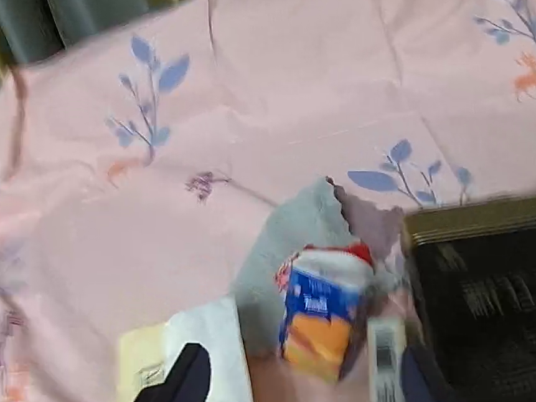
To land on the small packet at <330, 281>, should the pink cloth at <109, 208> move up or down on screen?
down
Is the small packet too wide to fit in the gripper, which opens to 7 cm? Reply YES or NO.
NO
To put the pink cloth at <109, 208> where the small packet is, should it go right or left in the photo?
right
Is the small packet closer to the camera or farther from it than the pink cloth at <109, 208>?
closer
